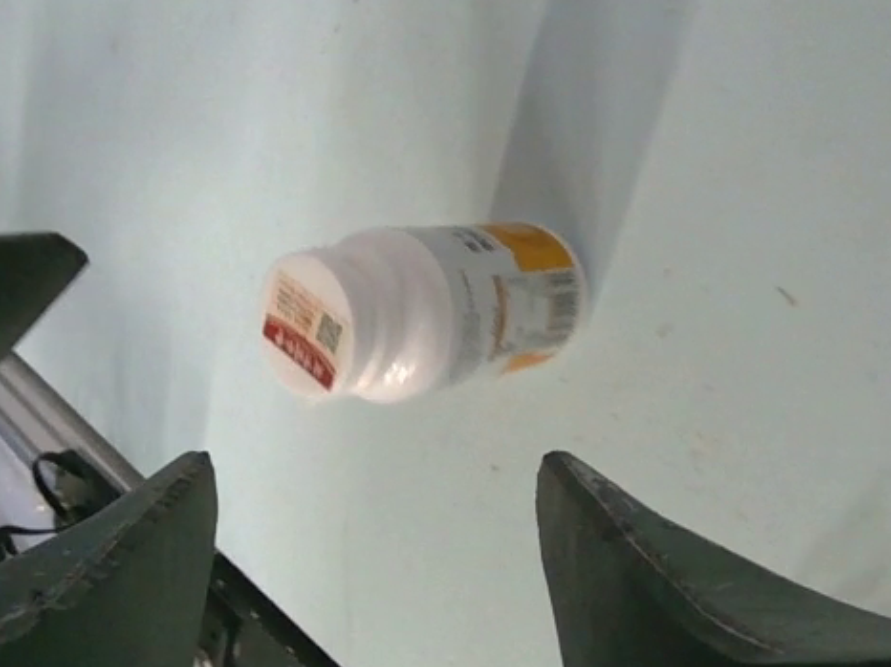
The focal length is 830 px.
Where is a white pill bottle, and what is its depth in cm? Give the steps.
Pixel: (410, 308)
Endpoints: (403, 228), (443, 387)
Apparent size = √((443 - 403)² + (387 - 228)²) = 164 px
Actual size ≈ 4.6 cm
Distance = focal length · actual size / apparent size = 830 · 4.6 / 164 = 23.3 cm
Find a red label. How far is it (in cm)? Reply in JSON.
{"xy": [308, 356], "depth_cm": 21.7}
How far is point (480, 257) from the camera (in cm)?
23.7
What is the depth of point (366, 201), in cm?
33.8
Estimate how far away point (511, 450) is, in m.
0.306
